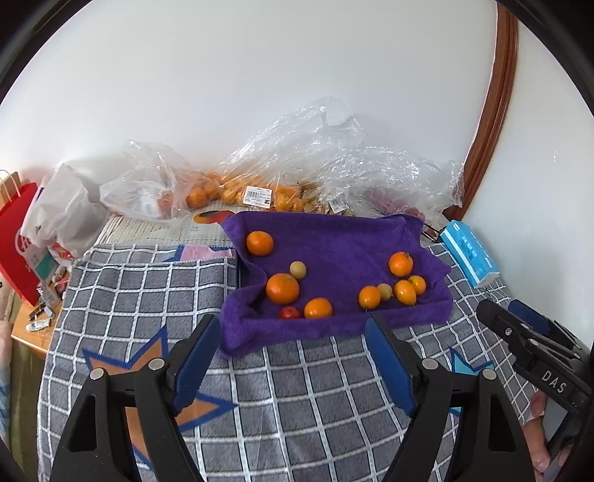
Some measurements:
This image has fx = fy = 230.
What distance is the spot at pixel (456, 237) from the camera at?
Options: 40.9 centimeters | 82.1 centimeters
40.9 centimeters
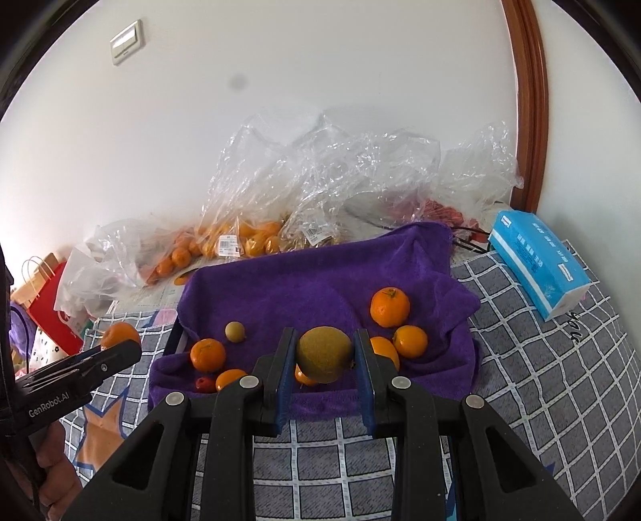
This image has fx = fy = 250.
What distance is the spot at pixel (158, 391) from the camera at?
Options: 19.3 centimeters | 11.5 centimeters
19.3 centimeters
